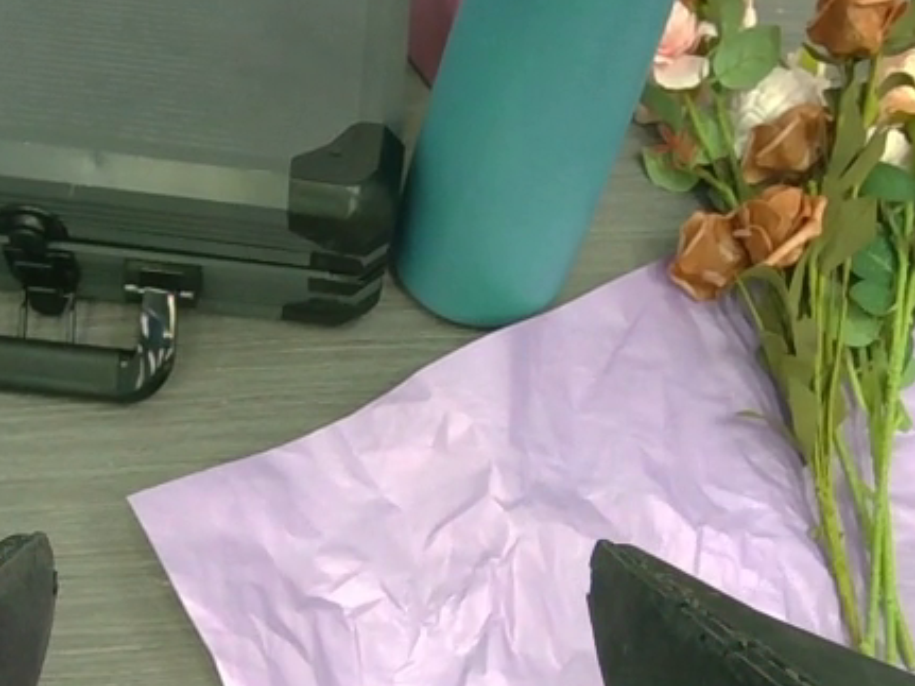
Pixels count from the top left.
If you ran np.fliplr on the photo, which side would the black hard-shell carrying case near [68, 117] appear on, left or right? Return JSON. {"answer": "right"}
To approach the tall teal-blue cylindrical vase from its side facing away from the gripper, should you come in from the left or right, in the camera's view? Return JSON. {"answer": "right"}
